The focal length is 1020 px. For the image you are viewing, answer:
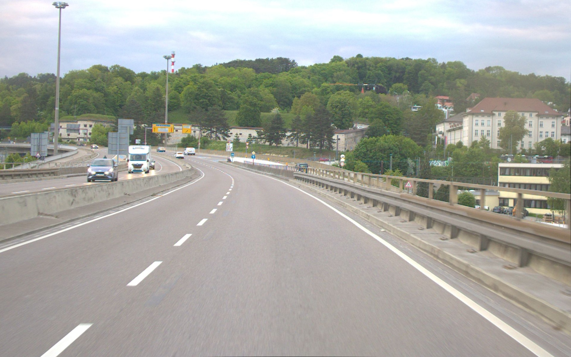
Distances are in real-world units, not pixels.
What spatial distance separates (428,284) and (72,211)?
652 inches

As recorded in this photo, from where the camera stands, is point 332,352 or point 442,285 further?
point 442,285

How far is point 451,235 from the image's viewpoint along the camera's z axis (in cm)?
1851

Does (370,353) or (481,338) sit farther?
(481,338)

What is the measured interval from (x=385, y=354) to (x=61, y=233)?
14204 millimetres

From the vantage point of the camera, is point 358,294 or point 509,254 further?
point 509,254

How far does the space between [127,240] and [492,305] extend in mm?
10141

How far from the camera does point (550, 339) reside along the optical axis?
8750 mm

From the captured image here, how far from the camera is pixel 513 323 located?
9668 mm

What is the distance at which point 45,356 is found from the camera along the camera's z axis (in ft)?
25.6

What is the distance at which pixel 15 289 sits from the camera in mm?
11990

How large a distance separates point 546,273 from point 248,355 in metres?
5.57

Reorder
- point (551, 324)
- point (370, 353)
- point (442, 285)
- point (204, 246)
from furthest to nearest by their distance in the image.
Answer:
point (204, 246)
point (442, 285)
point (551, 324)
point (370, 353)

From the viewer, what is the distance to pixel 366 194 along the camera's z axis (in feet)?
115

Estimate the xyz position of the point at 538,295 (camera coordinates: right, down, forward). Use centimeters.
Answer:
(259, 122, 1035)

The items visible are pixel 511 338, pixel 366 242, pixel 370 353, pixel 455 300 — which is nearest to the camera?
pixel 370 353

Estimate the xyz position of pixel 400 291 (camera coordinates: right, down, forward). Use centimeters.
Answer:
(138, 137, 1207)

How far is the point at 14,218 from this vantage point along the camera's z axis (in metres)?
22.0

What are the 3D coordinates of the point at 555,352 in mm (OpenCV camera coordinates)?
(2183, 1413, 8175)

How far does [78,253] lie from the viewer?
16.6 meters

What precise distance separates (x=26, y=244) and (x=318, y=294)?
8.49 m

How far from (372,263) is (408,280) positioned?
7.32 feet

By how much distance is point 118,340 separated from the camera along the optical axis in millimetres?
8589
